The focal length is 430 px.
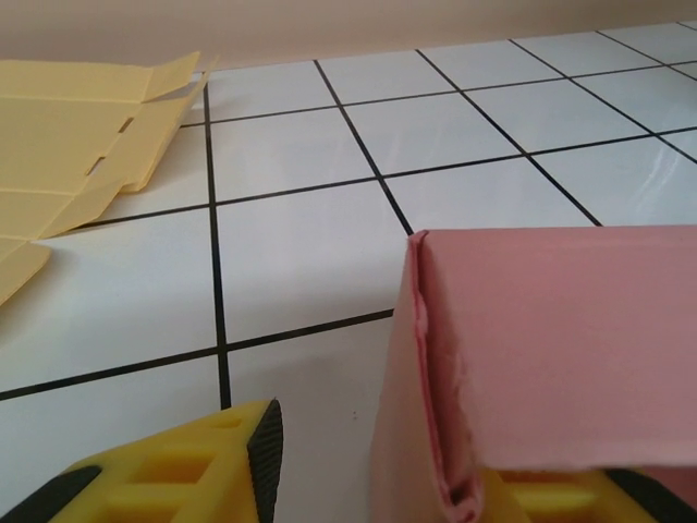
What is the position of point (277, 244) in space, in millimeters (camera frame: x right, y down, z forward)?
(-35, -10, 221)

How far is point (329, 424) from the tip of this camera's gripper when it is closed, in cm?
6.5

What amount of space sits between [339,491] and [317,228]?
131mm

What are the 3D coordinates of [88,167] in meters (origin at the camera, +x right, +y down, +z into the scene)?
(-0.162, -0.061, 0.268)

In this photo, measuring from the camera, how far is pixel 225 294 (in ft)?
0.648

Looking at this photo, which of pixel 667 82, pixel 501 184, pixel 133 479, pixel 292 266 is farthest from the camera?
pixel 667 82

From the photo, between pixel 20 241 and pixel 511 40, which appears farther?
pixel 511 40

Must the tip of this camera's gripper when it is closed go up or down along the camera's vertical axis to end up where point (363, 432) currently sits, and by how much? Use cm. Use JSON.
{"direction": "down", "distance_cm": 2.5}

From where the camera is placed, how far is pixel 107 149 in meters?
0.280

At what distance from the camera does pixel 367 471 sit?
143 millimetres

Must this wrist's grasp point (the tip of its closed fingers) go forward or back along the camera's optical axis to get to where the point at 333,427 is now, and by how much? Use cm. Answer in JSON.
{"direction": "forward", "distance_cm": 6.0}

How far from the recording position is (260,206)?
0.244m

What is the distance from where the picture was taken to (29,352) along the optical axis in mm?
177

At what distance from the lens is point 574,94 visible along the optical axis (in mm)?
341

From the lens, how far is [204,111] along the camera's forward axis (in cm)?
32.7

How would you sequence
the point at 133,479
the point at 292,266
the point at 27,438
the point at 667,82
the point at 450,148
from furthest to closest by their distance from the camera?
the point at 667,82 > the point at 450,148 > the point at 292,266 > the point at 27,438 > the point at 133,479

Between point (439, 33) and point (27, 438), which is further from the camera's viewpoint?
point (439, 33)

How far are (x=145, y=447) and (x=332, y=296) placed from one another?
0.131 metres

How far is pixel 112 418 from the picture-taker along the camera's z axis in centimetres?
15.6

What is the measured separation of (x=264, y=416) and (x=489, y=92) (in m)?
0.339

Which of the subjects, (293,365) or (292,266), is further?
(292,266)

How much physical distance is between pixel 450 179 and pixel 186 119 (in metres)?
0.199

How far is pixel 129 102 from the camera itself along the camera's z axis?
315 mm

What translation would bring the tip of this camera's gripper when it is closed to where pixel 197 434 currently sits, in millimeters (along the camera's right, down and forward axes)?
(-27, -5, -20)

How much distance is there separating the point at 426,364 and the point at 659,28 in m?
0.557

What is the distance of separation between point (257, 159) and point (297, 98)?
0.091 meters

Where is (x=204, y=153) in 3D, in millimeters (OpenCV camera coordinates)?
(-94, -73, 284)
